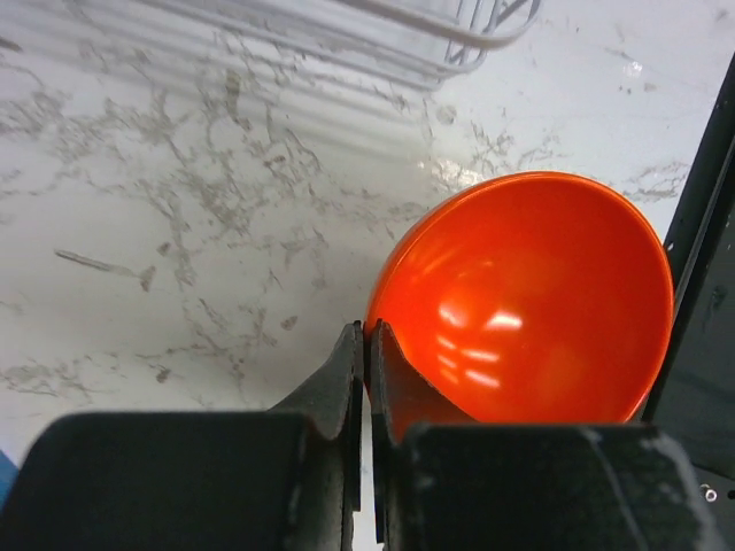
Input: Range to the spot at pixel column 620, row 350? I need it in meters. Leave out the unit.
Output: 0.171
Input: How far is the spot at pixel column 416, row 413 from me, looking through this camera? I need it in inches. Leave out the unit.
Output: 1.4
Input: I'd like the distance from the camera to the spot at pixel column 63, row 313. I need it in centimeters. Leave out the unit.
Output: 27.5
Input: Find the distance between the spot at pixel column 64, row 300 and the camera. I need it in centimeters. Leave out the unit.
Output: 27.5
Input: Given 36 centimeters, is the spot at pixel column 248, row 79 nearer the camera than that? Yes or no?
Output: yes
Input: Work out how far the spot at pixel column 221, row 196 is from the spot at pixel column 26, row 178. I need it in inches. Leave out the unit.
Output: 4.6
